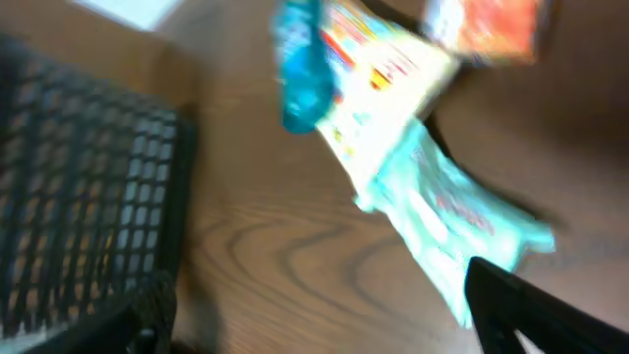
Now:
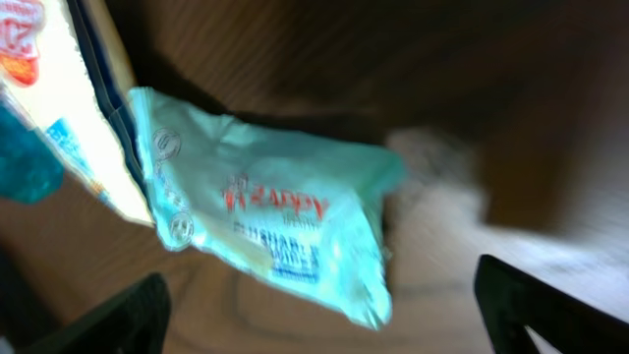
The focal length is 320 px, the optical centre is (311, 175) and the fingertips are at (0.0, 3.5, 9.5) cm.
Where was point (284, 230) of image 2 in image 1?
[464, 229]
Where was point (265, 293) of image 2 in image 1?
[403, 267]
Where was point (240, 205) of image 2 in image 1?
[443, 204]
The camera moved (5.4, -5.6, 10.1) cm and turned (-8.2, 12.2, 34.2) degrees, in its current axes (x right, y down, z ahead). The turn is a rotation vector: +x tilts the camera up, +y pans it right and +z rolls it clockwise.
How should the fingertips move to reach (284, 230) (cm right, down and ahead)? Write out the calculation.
Same point in image 1: (464, 229)
Lens distortion: small
With the camera's turn undone = (464, 229) rotated by (8.2, -12.2, -34.2) degrees = (382, 114)
Parallax in y = 114 − 230 = -116 px
Pixels from centre = 114 − 175 = -61 px
Depth = (focal length × move down − pixels from centre × move ahead) ÷ parallax = (320 × (-5.6) − (-61) × 10.1) ÷ (-116) = (-1792 − (-616.1)) ÷ (-116) = -1175.9 ÷ (-116) = 10.1 cm
Right of the camera = (x − centre x) × depth ÷ focal length = (284 − 311) × 10.1 ÷ 320 = -0.9 cm
Down from the camera = (y − centre y) × depth ÷ focal length = (230 − 175) × 10.1 ÷ 320 = 1.7 cm
From the fingertips = (right, down, depth) − fingertips = (-0.9, 1.7, 10.1) − (0.0, 3.5, 9.5) = (-0.9, -1.8, 0.6) cm
Between the fingers? maybe
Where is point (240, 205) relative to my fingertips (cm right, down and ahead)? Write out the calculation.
Same point in image 1: (443, 204)
Lens distortion: small
With the camera's turn undone = (443, 204) rotated by (8.2, -12.2, -34.2) degrees = (354, 104)
Parallax in x = 354 − 240 = 114 px
Pixels from centre = 354 − 311 = 43 px
Depth = (focal length × move right − pixels from centre × move ahead) ÷ parallax = (320 × 5.4 − 43 × 10.1) ÷ 114 = (1728 − 434.3) ÷ 114 = 1293.7 ÷ 114 = 11.3 cm
Right of the camera = (x − centre x) × depth ÷ focal length = (240 − 311) × 11.3 ÷ 320 = -2.5 cm
Down from the camera = (y − centre y) × depth ÷ focal length = (205 − 175) × 11.3 ÷ 320 = 1.1 cm
From the fingertips = (right, down, depth) − fingertips = (-2.5, 1.1, 11.3) − (0.0, 3.5, 9.5) = (-2.5, -2.4, 1.8) cm
Between the fingers? no
